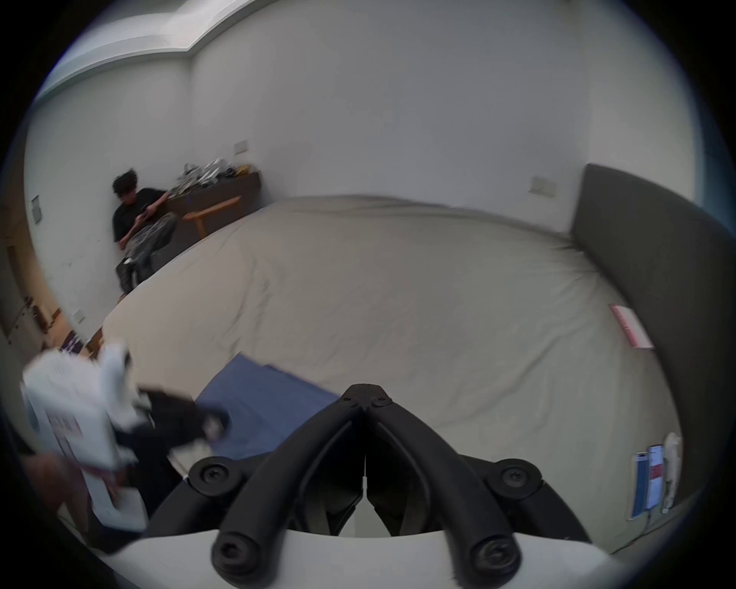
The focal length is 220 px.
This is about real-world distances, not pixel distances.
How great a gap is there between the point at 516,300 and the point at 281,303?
2.022ft

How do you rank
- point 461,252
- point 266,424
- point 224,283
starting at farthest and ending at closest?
point 461,252 > point 224,283 > point 266,424

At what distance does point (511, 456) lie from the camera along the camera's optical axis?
0.713ft

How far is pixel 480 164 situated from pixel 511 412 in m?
1.23

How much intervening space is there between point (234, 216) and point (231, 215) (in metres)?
0.03

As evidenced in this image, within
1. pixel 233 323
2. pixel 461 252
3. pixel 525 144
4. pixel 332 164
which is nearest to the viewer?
pixel 233 323

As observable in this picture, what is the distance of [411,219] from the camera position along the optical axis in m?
0.99

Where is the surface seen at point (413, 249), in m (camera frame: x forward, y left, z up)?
(0.729, -0.157, 0.156)

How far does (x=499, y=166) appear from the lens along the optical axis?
0.94m

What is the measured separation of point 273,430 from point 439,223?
984mm

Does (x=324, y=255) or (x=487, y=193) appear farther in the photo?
(x=487, y=193)

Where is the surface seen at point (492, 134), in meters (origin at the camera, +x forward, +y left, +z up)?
(0.849, -0.677, 0.874)

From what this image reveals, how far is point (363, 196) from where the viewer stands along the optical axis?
130.6 cm

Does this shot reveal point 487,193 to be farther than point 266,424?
Yes

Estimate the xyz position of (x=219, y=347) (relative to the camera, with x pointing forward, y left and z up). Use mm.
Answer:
(397, 326, -116)

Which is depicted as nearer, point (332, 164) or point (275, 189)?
point (332, 164)

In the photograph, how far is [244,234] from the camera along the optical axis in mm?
932

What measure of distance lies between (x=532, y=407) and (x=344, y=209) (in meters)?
1.16

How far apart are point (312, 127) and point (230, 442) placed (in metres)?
1.60

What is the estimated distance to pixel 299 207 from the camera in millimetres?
1213

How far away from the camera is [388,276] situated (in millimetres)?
599

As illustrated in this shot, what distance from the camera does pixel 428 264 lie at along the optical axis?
2.117ft

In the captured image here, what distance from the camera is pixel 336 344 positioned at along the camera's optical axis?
1.354ft
